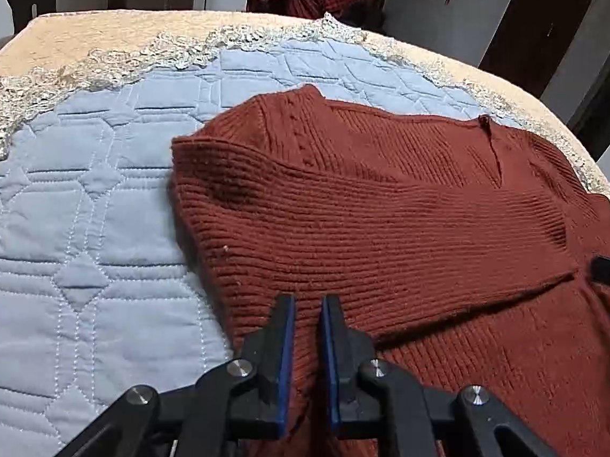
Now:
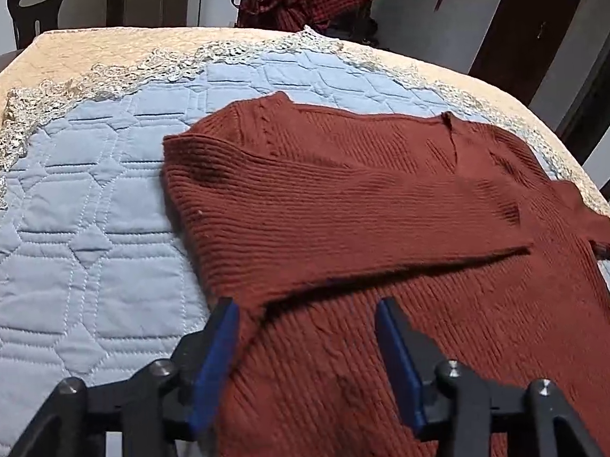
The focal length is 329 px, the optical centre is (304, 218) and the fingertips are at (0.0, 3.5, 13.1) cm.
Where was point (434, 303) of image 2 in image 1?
[494, 347]
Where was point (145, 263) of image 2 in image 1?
[152, 306]
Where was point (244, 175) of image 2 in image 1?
[276, 193]
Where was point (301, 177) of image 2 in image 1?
[344, 195]
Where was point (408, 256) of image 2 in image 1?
[467, 294]
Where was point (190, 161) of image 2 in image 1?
[209, 175]
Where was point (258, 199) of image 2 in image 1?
[295, 225]
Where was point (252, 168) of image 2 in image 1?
[286, 183]
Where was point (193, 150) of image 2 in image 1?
[212, 159]
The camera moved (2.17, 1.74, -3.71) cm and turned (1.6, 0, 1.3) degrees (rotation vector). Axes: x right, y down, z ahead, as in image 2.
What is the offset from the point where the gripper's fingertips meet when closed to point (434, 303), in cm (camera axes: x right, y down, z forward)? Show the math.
Match in image 1: (494, 347)
Lens distortion: too large to triangulate
Depth by eye ≈ 16.6 cm
Right of the camera ≈ 7.1 cm
Down from the camera ≈ 4.7 cm
Offset = (right, down, depth) − fingertips = (7.1, 4.7, 16.6) − (0.0, 3.5, 13.1) = (7.1, 1.2, 3.5) cm
If I closed now, would that point be between the fingertips? no
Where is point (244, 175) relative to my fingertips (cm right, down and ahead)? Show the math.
Match in image 1: (276, 193)
Lens distortion: small
Without the rotation = (276, 193) rotated by (-1.6, 0, -1.3) degrees = (276, 203)
Parallax in x = 276 − 244 = 32 px
Pixels from centre = 276 − 304 = -28 px
Depth = (focal length × move right − pixels from centre × move ahead) / parallax = (329 × 2.17 − (-28) × (-3.71)) / 32 = (713.93 − 103.88) / 32 = 610.05 / 32 = 19.1 cm
Right of the camera = (x − centre x) × depth / focal length = (244 − 304) × 19.1 / 329 = -3.5 cm
Down from the camera = (y − centre y) × depth / focal length = (175 − 218) × 19.1 / 329 = -2.5 cm
Offset = (right, down, depth) − fingertips = (-3.5, -2.5, 19.1) − (0.0, 3.5, 13.1) = (-3.5, -6.0, 6.0) cm
If I closed now, would that point be between the fingertips? no
